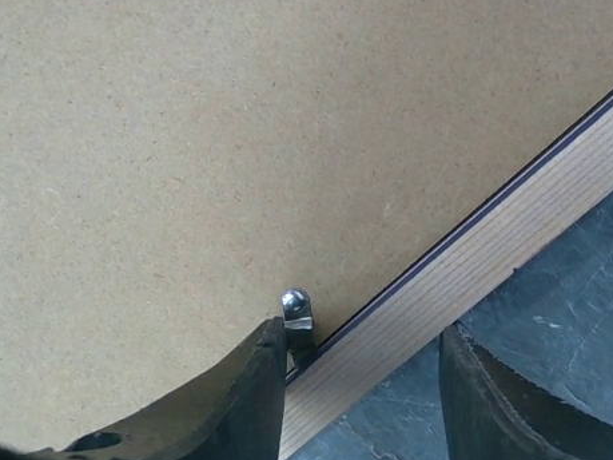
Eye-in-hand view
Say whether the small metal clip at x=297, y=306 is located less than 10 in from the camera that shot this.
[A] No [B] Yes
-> B
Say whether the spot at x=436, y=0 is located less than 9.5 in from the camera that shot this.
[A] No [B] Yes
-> B
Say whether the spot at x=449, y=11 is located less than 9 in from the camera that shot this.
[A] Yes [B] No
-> A
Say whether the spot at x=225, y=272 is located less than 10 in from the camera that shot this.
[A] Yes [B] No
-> A
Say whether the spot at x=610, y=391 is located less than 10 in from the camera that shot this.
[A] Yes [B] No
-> A
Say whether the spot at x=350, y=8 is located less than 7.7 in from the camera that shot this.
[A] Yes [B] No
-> A
